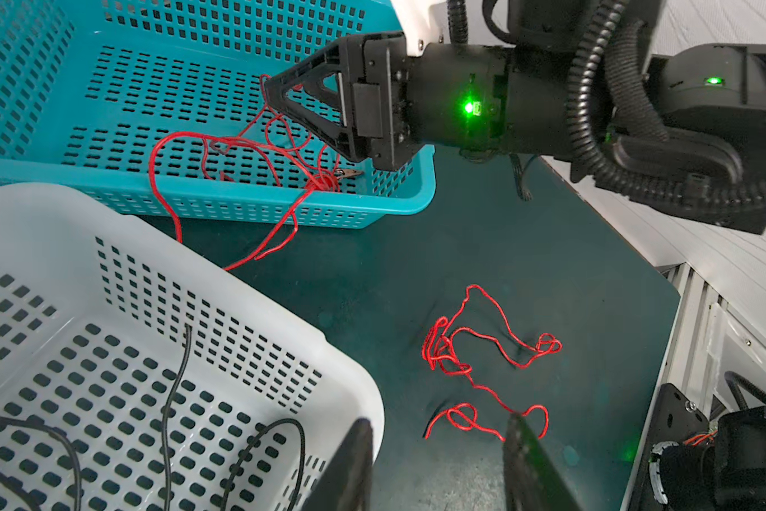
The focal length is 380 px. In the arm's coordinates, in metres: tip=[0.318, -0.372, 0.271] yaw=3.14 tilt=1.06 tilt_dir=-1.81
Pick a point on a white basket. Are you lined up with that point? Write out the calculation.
White basket: pixel (54, 296)
Going straight down, the gripper lands at: (315, 463)
Offset right in the image ≈ -0.190 m
Offset up in the image ≈ 0.090 m
Image right, in the arm's axes = (cos(yaw), sin(yaw)) = (cos(3.14), sin(3.14)) = (-1.000, 0.002)
Image up, in the arm's axes = (-sin(yaw), cos(yaw)) = (-0.002, -1.000)
Move = offset right × image right + offset up × image up = -0.190 × (-1.000, 0.002) + 0.090 × (-0.002, -1.000) = (0.190, -0.090) m
Goal = tip + move = (0.318, -0.372) + (0.190, -0.090) = (0.508, -0.462) m
Distance to move = √(0.190² + (-0.090)²) = 0.210 m
Lined up (within 0.02 m)? 0.210 ≥ 0.02, so no
